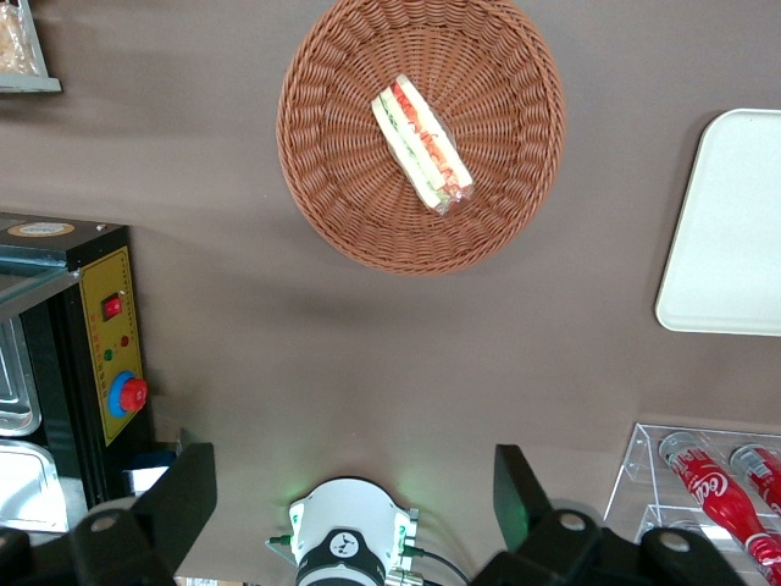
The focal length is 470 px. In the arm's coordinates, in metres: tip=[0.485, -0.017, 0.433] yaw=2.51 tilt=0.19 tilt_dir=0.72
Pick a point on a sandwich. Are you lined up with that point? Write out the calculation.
Sandwich: pixel (421, 145)
Where the gripper would land: (396, 219)
Offset right in the image ≈ 0.028 m
Offset up in the image ≈ 0.086 m
Image right, in the arm's axes = (cos(yaw), sin(yaw)) = (cos(2.51), sin(2.51)) = (-0.807, 0.590)
Image up, in the arm's axes = (-sin(yaw), cos(yaw)) = (-0.590, -0.807)
Move = offset right × image right + offset up × image up = 0.028 × (-0.807, 0.590) + 0.086 × (-0.590, -0.807) = (-0.073, -0.053) m
Goal = tip + move = (0.485, -0.017) + (-0.073, -0.053) = (0.412, -0.070) m
Length of the move = √((-0.073)² + (-0.053)²) = 0.090 m
Lined up (within 0.02 m)? 0.090 ≥ 0.02, so no
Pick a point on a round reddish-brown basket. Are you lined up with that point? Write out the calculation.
Round reddish-brown basket: pixel (330, 195)
Where the gripper would land: (396, 219)
Offset right in the image ≈ -0.074 m
Offset up in the image ≈ 0.030 m
Image right, in the arm's axes = (cos(yaw), sin(yaw)) = (cos(2.51), sin(2.51)) = (-0.807, 0.590)
Image up, in the arm's axes = (-sin(yaw), cos(yaw)) = (-0.590, -0.807)
Move = offset right × image right + offset up × image up = -0.074 × (-0.807, 0.590) + 0.030 × (-0.590, -0.807) = (0.042, -0.068) m
Goal = tip + move = (0.485, -0.017) + (0.042, -0.068) = (0.527, -0.085) m
Length of the move = √(0.042² + (-0.068)²) = 0.080 m
Lined up (within 0.02 m)? 0.080 ≥ 0.02, so no
